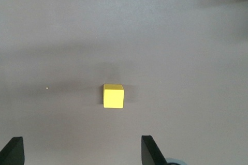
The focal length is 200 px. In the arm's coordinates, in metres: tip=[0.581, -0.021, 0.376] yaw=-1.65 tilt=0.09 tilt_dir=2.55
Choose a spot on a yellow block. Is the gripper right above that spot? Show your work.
Yellow block: at (113, 97)
Going straight down, the gripper lands at: (96, 61)
Gap right in the image ~ 0.042 m
Gap up in the image ~ -0.084 m
Image right, in the arm's axes = (cos(yaw), sin(yaw)) = (cos(-1.65), sin(-1.65)) = (-0.079, -0.997)
Image up, in the arm's axes = (-sin(yaw), cos(yaw)) = (0.997, -0.079)
Move = gap right * image right + gap up * image up = 0.042 * (-0.079, -0.997) + (-0.084) * (0.997, -0.079) = (-0.087, -0.035) m
New position = tip + move = (0.581, -0.021) + (-0.087, -0.035) = (0.494, -0.056) m
Distance to move = sqrt((-0.087)**2 + (-0.035)**2) = 0.094 m
Lined up (within 0.02 m)? 0.094 >= 0.02, so no
